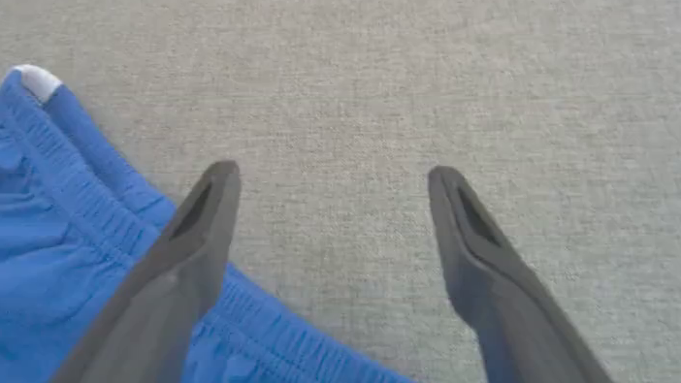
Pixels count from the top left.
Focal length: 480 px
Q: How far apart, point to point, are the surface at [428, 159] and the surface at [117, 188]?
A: It's about 11.4 cm.
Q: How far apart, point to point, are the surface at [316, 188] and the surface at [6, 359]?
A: It's about 11.3 cm.
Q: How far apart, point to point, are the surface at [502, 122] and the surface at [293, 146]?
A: It's about 7.8 cm.
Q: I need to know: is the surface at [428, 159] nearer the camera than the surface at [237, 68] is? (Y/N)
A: Y
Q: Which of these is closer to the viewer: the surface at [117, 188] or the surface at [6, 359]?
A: I'd say the surface at [6, 359].
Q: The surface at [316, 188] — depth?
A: Roughly 17.7 cm.
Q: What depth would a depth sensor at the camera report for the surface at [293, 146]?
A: Its depth is about 18.5 cm.
